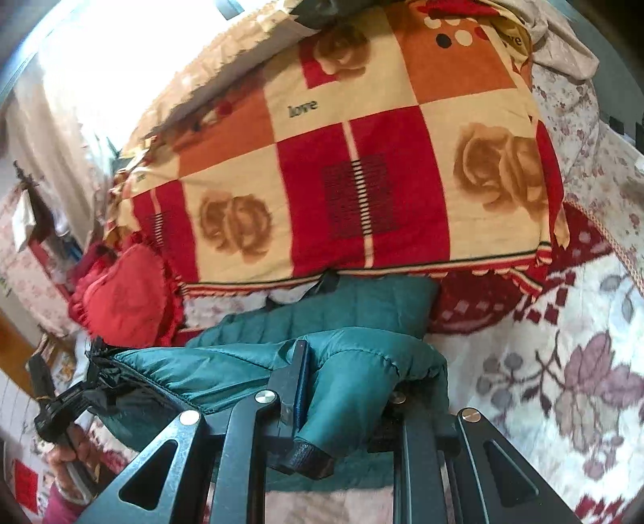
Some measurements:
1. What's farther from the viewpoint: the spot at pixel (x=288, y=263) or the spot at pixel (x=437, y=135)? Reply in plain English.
The spot at pixel (x=288, y=263) lies farther out.
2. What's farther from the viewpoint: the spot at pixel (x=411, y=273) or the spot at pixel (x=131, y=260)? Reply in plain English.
The spot at pixel (x=131, y=260) lies farther out.
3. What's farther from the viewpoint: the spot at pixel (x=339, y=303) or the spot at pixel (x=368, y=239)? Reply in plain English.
The spot at pixel (x=368, y=239) lies farther out.
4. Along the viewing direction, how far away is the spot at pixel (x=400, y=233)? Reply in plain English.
Roughly 15.0 in.
